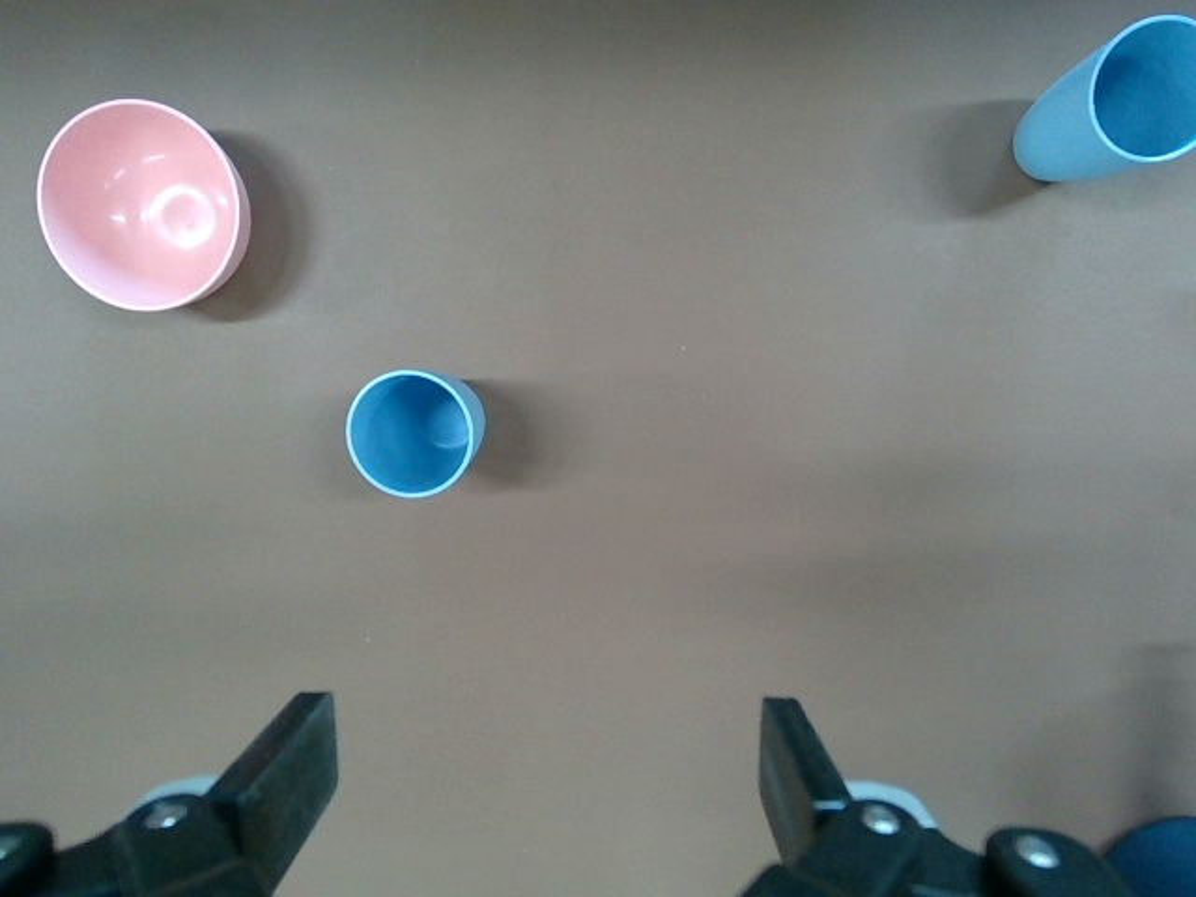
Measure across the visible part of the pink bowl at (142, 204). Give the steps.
Physical size: about 13.3 cm
Edges: (71, 277), (210, 138)
Size in the image = sqrt((210 - 71)^2 + (277 - 138)^2) = 197 px
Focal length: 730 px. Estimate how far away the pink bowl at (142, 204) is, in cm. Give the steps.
Depth = focal length * physical size / size in the image = 730 * 13.3 / 197 = 49.3 cm
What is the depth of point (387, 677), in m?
0.581
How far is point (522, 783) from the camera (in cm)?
59.4
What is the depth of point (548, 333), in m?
0.537
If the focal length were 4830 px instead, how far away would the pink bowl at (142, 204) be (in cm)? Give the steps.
Depth = focal length * physical size / size in the image = 4830 * 13.3 / 197 = 326.1 cm
